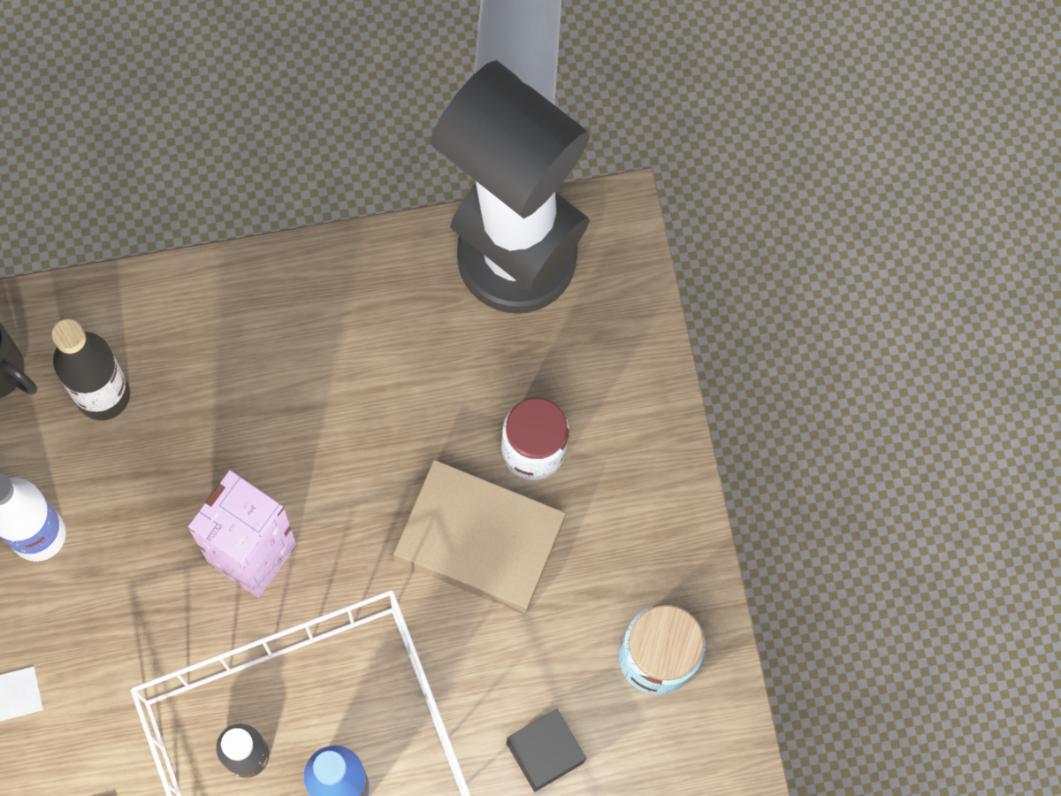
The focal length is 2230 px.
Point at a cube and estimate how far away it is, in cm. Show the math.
Pixel: (545, 750)
Endpoints: (530, 723), (561, 776)
Size in pixels = √((561 − 530)² + (776 − 723)²) = 61 px
Actual size ≈ 6.2 cm
Distance = focal length × actual size / size in pixels = 2230 × 6.2 / 61 = 226.7 cm
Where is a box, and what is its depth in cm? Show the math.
Pixel: (479, 537)
Endpoints: (412, 509), (545, 564)
Size in pixels = √((545 − 412)² + (564 − 509)²) = 144 px
Actual size ≈ 15.2 cm
Distance = focal length × actual size / size in pixels = 2230 × 15.2 / 144 = 235.4 cm
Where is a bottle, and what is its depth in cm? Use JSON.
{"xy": [335, 773], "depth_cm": 209.6}
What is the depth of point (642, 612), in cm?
229.0
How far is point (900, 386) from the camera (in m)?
3.278
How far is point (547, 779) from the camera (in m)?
2.272
